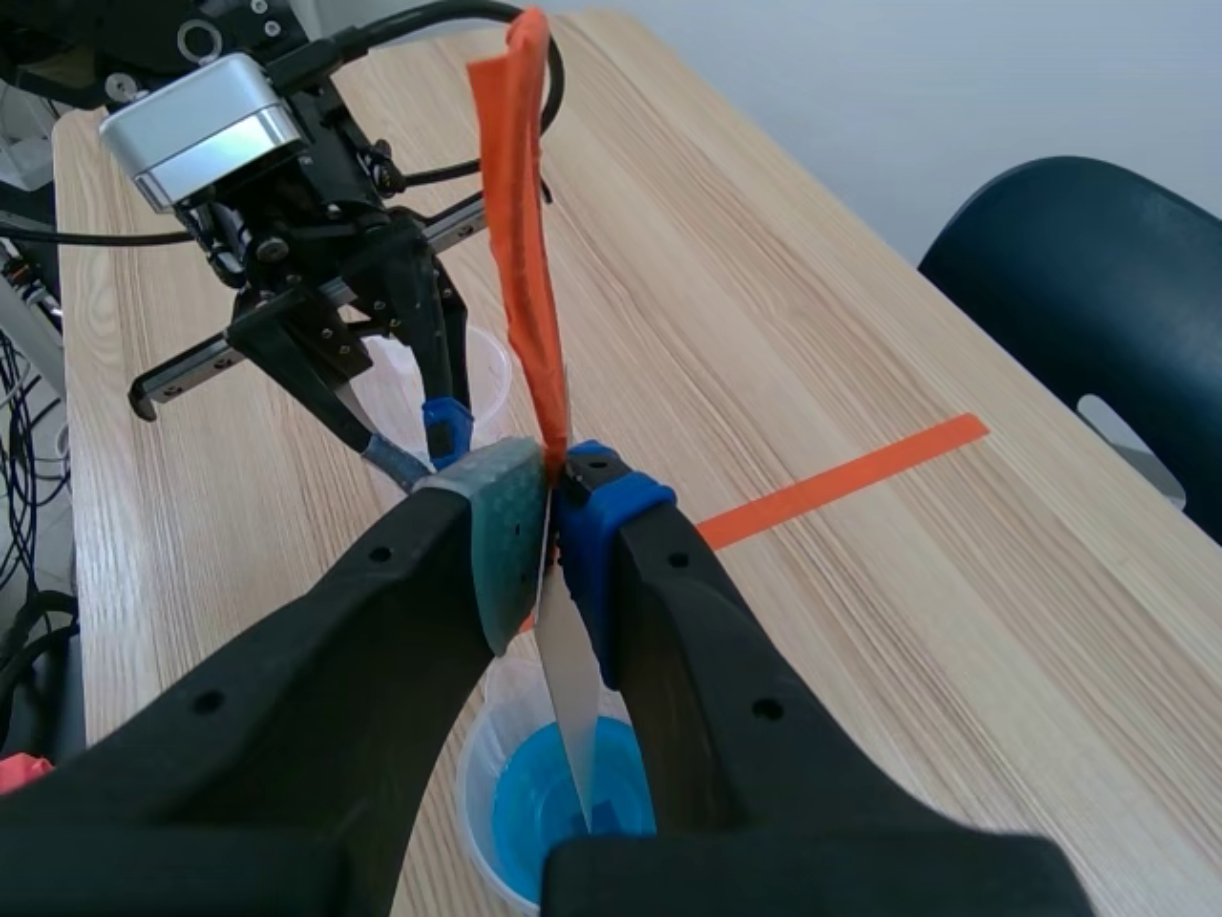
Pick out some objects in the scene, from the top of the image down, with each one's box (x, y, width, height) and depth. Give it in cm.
- dark blue chair: [918, 157, 304, 386], 51.8 cm
- orange tape strip: [697, 415, 292, 135], 44.5 cm
- clear plastic cup: [456, 657, 199, 258], 28.7 cm

